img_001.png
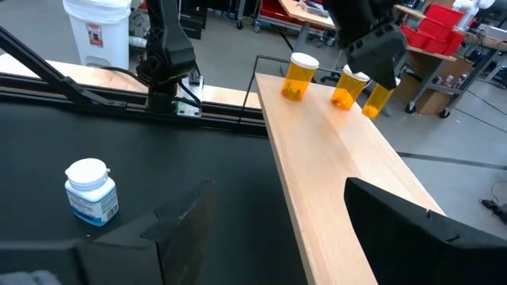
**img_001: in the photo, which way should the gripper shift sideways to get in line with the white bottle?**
left

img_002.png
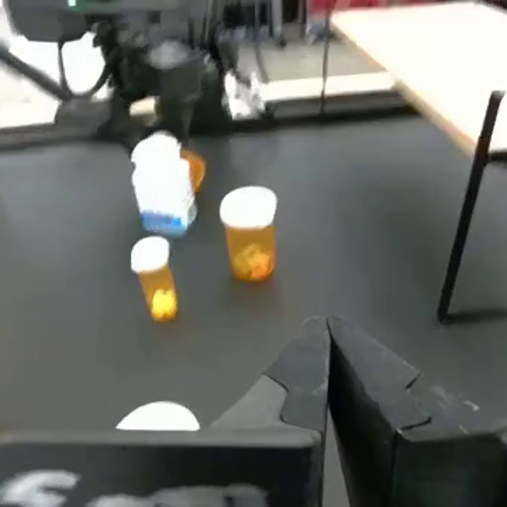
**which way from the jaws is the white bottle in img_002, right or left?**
left

